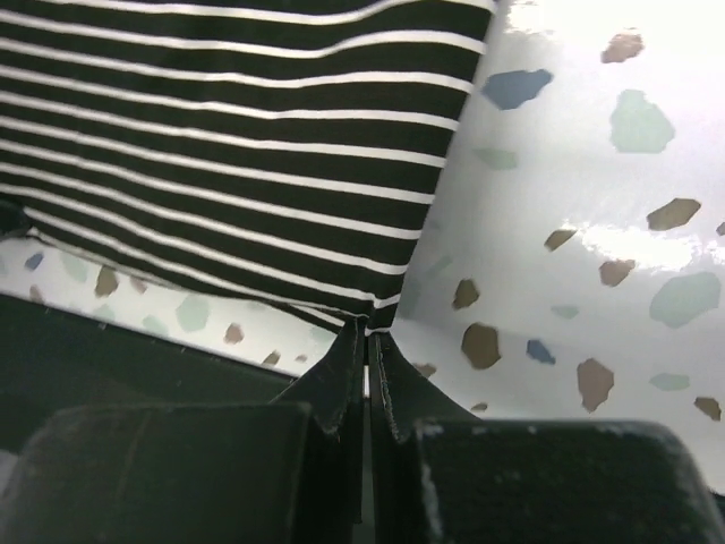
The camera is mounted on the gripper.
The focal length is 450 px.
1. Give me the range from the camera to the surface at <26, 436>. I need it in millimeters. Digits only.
270
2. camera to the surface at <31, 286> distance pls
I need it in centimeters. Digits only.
23.2
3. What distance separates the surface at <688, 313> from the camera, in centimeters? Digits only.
14.0
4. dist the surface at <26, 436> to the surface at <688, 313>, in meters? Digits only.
0.349
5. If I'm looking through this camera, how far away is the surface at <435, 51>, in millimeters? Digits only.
126
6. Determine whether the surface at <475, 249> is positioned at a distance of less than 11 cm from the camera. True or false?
False
